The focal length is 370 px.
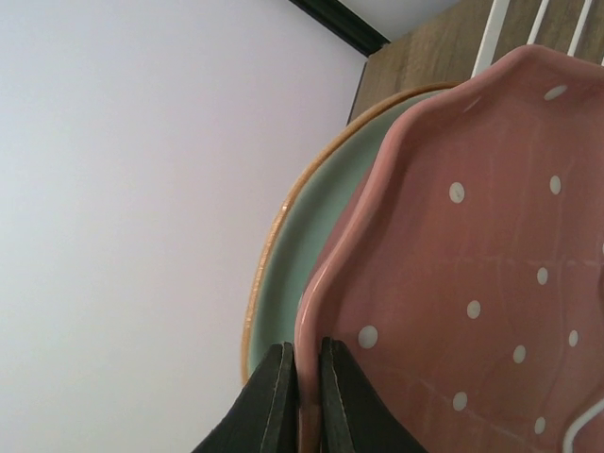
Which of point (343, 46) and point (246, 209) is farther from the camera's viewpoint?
point (343, 46)

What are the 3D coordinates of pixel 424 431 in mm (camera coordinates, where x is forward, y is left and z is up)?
(107, -35, -59)

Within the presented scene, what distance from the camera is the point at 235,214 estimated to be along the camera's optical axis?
1.643 ft

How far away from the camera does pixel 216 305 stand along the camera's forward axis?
489 millimetres

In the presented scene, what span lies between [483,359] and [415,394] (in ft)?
0.088

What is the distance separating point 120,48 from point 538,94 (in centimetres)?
46.3

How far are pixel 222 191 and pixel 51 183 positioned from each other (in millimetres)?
191

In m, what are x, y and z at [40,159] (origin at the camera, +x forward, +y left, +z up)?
(0.395, 0.287, 0.075)

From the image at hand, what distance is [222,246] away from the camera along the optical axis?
0.492 meters

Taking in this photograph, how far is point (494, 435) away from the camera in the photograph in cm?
11.8

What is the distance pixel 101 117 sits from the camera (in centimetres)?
42.3

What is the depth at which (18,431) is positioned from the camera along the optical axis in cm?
38.7

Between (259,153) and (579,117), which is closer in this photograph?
(579,117)

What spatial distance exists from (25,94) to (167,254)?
22.6 centimetres

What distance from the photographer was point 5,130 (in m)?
0.380

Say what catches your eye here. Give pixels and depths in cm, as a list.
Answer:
- red-pink white-dotted plate (472, 283): 11.1 cm
- pale green plate (311, 236): 12.0 cm

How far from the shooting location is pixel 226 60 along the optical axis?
0.494 meters

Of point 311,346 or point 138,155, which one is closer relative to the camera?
point 311,346
